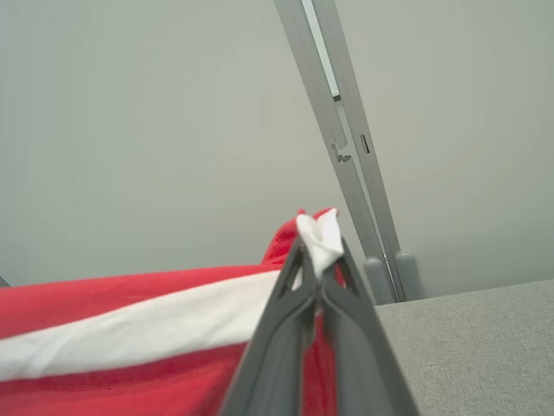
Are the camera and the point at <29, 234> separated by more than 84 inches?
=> no
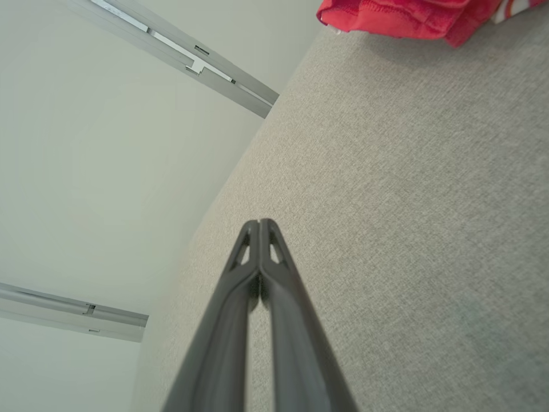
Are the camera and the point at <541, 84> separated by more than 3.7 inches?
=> yes
